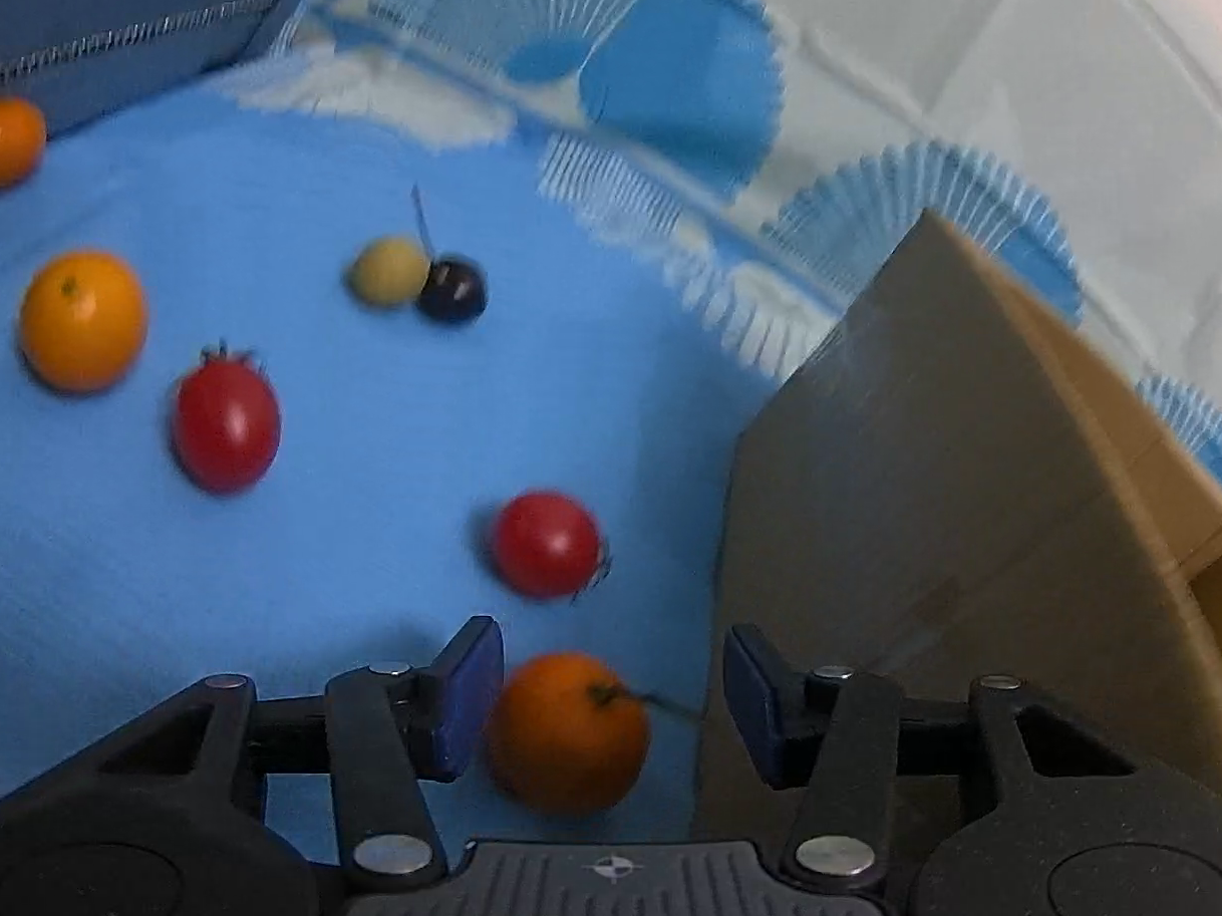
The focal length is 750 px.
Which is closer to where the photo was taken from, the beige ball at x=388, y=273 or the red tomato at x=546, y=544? red tomato
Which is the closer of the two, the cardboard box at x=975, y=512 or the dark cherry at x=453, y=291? cardboard box
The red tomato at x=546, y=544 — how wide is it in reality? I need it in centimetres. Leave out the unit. 3.3
